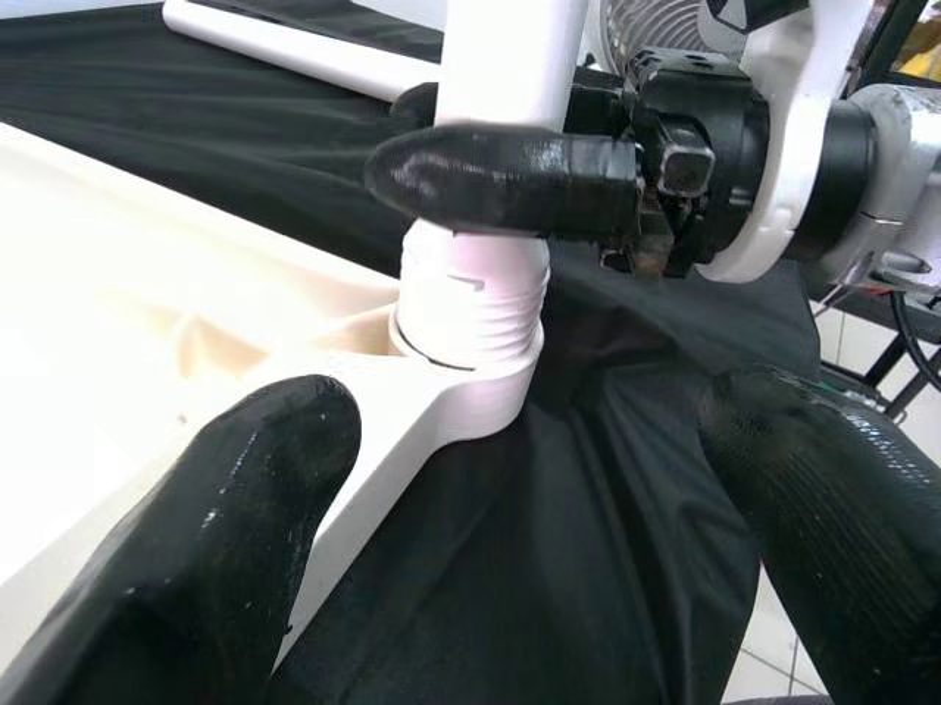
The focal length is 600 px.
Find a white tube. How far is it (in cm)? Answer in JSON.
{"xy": [363, 69], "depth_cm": 43.9}
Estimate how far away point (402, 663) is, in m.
0.163
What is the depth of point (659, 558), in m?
0.201
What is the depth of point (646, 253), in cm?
16.6
